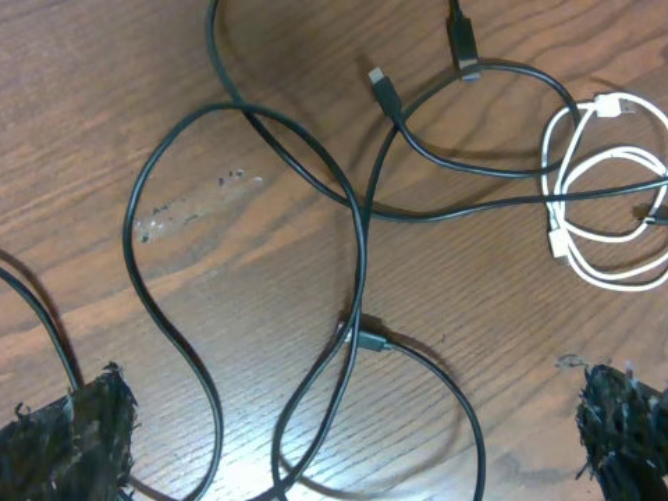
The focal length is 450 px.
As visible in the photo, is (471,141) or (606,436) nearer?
(606,436)

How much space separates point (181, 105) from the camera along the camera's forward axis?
0.277 m

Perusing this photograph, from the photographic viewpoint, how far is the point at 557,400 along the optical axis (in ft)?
0.942

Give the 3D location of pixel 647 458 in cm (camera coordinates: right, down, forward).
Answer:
(4.8, 3.2, 6.7)

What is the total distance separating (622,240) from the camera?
291 mm

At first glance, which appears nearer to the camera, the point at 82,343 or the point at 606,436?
the point at 606,436

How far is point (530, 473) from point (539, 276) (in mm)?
126

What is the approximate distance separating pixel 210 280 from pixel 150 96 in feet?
0.384

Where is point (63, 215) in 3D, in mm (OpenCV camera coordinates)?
(-159, -21, 269)

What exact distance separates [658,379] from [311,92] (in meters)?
0.296

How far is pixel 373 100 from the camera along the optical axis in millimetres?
286

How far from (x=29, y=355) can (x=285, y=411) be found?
152mm

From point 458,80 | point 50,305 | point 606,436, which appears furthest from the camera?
point 458,80

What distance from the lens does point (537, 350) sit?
28.8 centimetres

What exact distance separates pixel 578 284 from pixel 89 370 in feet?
1.011

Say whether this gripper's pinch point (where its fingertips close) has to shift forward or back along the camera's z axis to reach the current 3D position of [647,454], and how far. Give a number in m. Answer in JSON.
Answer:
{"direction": "back", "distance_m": 0.028}

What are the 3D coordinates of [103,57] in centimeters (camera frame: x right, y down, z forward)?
(-13.9, -11.6, 27.4)

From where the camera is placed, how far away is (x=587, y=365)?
0.290 m

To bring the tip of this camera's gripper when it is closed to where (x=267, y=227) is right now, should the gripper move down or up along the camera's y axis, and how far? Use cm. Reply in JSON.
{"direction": "up", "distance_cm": 4.9}

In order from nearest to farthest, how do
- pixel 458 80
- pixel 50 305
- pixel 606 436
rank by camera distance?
pixel 606 436 → pixel 50 305 → pixel 458 80

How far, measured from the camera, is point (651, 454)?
0.219ft

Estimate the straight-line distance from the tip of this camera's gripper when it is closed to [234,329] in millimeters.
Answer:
190

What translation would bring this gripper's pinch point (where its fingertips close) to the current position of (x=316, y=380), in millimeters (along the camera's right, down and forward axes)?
(-13, 45, 182)

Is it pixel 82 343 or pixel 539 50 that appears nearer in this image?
pixel 82 343

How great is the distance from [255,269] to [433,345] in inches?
4.75

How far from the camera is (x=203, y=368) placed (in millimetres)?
272

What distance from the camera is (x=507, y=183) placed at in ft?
0.952
